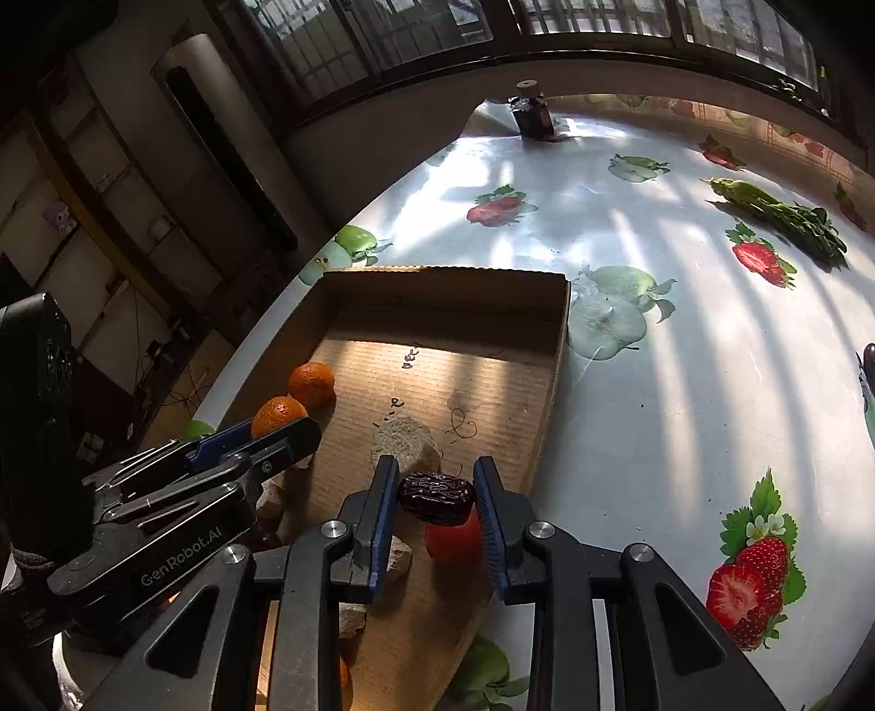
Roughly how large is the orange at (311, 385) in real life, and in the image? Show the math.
True span ~ 2.9 cm
Opposite edges: (311, 362), (311, 406)
Span in the image = 406 - 362 = 44 px
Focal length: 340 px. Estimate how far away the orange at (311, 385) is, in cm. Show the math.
Depth = focal length * true span / span in the image = 340 * 2.9 / 44 = 22.4 cm
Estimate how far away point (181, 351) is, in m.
1.295
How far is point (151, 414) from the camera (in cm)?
115.4
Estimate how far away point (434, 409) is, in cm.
19.4
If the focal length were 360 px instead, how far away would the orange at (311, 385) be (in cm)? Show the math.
Depth = focal length * true span / span in the image = 360 * 2.9 / 44 = 23.7 cm
